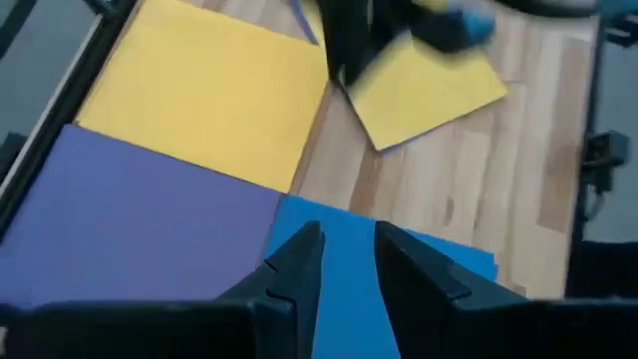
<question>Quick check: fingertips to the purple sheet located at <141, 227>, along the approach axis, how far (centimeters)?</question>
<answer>Approx. 27.4 cm.</answer>
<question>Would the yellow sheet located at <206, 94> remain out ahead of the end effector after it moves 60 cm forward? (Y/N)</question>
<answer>N</answer>
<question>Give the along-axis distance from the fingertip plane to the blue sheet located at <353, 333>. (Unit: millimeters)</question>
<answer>Close to 226 mm.</answer>
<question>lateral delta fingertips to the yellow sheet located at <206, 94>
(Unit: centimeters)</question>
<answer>My estimate is 17.7 cm left.</answer>
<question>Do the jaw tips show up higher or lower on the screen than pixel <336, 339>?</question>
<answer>In the photo, the jaw tips appear higher than pixel <336, 339>.</answer>
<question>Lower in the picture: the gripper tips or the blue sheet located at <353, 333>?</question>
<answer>In the picture, the blue sheet located at <353, 333> appears lower than the gripper tips.</answer>
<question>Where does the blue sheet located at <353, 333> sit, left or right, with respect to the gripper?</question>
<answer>Right, as far as I can tell.</answer>
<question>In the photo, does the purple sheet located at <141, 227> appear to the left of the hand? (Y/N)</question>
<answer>Y</answer>
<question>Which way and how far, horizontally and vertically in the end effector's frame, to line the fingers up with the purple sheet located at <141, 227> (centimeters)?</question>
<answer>Move 24.6 cm left and 14.2 cm down.</answer>
